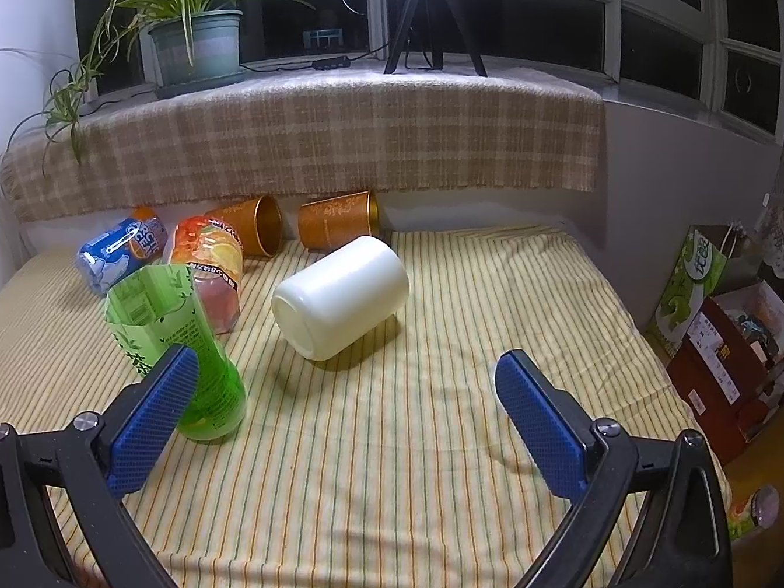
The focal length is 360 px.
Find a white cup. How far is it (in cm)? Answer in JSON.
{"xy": [326, 306], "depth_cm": 25.2}
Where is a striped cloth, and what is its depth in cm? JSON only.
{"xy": [378, 467], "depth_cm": 19.8}
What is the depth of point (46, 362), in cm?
26.6
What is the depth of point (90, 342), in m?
0.299
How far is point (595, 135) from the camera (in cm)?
36.1
